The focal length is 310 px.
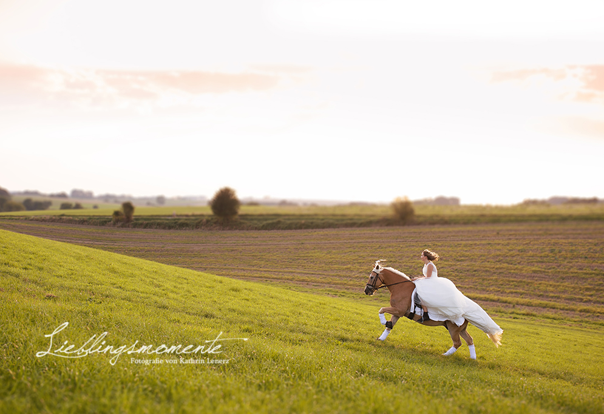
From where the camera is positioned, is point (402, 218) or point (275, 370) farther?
point (402, 218)

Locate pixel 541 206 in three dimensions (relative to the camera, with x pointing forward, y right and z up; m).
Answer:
(53.32, 40.66, -0.01)

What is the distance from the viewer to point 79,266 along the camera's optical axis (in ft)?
44.0

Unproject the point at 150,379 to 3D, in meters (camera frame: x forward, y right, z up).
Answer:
(5.15, -2.50, -2.85)

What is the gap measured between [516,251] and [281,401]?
99.2 ft

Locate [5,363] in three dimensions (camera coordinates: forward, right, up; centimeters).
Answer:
(510, -483, -255)

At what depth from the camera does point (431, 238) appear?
30.6 m

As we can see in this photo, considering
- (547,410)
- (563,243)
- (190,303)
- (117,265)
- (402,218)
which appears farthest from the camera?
(402,218)

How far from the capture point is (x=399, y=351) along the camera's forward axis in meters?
9.70

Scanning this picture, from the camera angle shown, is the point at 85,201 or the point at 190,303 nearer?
the point at 190,303

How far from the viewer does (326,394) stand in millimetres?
5454

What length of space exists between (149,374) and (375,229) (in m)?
31.9

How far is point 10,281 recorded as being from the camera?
33.3 feet

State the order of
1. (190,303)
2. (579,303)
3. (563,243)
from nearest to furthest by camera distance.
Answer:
(190,303), (579,303), (563,243)

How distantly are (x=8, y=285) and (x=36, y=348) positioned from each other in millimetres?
6025

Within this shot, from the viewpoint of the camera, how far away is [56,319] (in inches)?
287

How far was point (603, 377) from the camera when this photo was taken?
387 inches

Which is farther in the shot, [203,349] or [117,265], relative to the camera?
[117,265]

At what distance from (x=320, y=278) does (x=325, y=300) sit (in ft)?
19.8

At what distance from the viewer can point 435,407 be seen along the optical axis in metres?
5.23

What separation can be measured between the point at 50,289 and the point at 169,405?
28.7 ft

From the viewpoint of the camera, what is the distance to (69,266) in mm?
13075

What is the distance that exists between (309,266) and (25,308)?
18929mm
